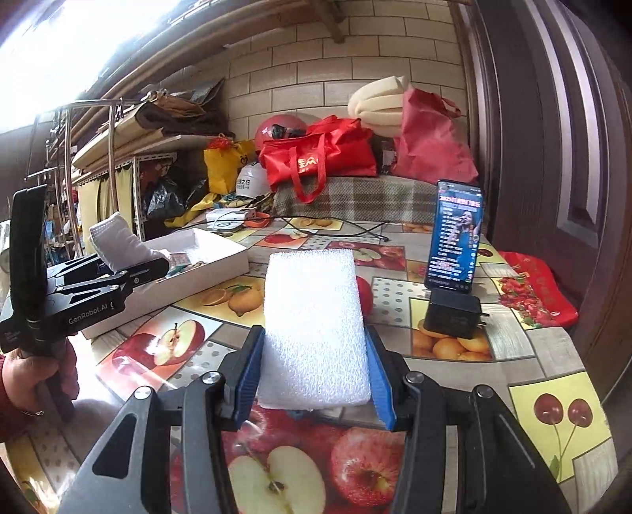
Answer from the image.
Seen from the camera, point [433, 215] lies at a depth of six hundred sixty millimetres.
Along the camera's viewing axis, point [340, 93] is nine hundred thirteen millimetres out.
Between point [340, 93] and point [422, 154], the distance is five hundred eighty-six millimetres.
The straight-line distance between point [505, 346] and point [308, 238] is four hundred fifty-six millimetres.
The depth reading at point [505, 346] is two hundred three millimetres.
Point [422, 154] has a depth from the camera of six hundred twenty millimetres.
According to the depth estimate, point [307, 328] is one hundred fifteen millimetres from the camera.
